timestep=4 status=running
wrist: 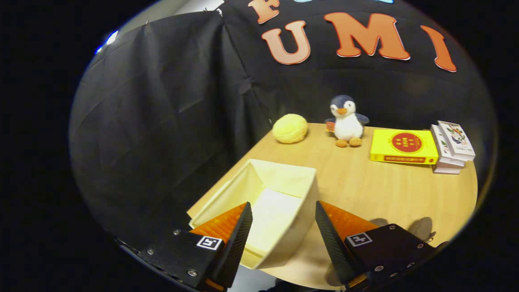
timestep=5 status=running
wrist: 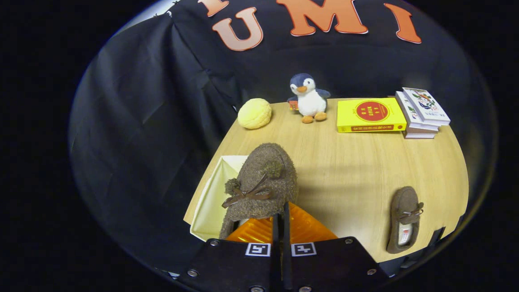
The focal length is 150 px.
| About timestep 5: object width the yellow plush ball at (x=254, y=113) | 155mm |
